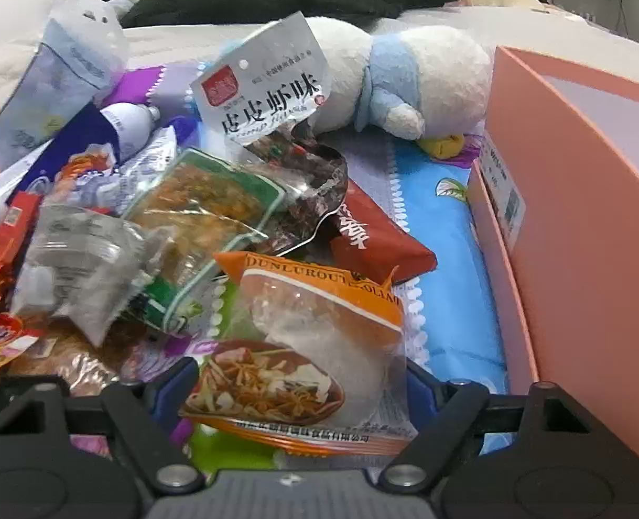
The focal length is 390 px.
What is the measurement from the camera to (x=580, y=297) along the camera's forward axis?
0.111 metres

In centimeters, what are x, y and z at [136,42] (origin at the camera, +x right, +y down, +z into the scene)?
(-27.4, -33.8, 48.2)

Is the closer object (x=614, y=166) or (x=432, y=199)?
(x=614, y=166)

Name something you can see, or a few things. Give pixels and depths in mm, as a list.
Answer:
- orange-edged packet [313, 360]: 118 mm
- pink box [601, 260]: 99 mm

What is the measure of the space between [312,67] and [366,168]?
0.092 m

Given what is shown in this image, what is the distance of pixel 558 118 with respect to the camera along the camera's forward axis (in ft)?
0.416

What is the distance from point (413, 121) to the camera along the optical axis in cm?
27.2

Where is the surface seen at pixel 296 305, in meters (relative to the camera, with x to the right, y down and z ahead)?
(-0.007, 0.015, 0.124)

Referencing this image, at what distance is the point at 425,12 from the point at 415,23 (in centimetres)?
11.8

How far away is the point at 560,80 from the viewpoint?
196 mm

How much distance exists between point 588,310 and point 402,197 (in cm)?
17.8

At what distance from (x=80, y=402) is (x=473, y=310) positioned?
0.591ft

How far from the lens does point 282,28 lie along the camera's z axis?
0.245m

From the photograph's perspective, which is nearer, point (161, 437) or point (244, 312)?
point (161, 437)

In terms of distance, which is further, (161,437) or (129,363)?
(129,363)

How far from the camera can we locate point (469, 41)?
0.266 m

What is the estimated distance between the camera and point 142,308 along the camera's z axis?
0.580ft

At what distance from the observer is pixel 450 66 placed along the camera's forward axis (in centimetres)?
25.8
